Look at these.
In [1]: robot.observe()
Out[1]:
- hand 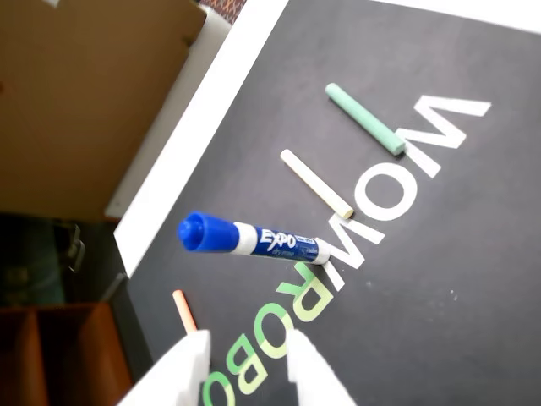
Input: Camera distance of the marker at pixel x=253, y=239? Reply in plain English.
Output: It's 15.2cm away.
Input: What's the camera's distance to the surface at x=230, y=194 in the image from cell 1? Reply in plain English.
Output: It's about 29.5cm away.
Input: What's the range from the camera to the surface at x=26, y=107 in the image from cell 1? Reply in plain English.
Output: Roughly 37.5cm from the viewpoint.
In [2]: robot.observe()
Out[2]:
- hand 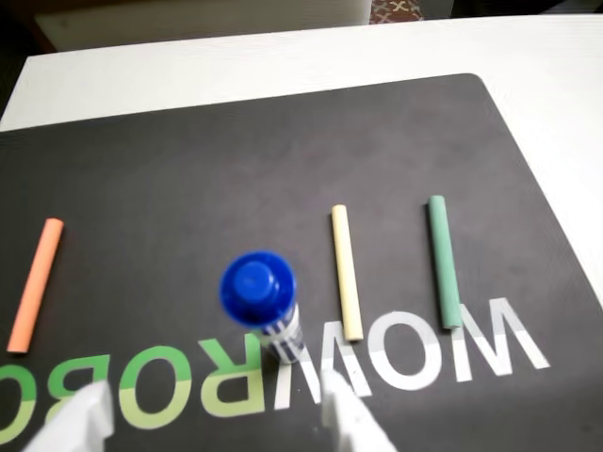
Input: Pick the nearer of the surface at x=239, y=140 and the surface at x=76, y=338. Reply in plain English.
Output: The surface at x=76, y=338.
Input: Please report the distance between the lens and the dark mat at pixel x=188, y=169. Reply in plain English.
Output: Roughly 23.4cm from the viewpoint.
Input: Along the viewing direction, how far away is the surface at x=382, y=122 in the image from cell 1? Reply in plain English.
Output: 20.8cm from the camera.
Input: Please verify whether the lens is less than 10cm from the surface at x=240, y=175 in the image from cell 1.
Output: no
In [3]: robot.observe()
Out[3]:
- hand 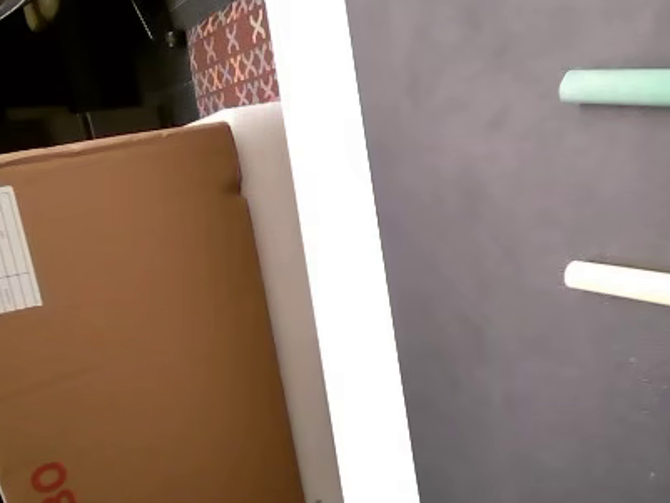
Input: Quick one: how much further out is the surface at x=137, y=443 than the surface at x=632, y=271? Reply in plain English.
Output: 23.2cm farther.
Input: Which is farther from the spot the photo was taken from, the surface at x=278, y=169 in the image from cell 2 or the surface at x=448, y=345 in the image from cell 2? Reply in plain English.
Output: The surface at x=278, y=169 in the image from cell 2.
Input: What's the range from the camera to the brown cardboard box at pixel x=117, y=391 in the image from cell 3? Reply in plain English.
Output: That's 40.9cm.
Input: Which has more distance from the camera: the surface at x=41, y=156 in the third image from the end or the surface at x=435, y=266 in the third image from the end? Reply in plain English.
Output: The surface at x=41, y=156 in the third image from the end, I'd say.
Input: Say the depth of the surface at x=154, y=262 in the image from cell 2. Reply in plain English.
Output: Around 20.5cm.
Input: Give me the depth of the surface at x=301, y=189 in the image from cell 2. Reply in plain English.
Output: That's 22.4cm.
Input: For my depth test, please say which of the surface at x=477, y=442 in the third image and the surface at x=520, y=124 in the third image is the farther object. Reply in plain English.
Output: The surface at x=477, y=442 in the third image, it's more distant.
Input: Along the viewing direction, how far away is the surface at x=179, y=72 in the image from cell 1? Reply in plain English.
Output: 45.1cm from the camera.
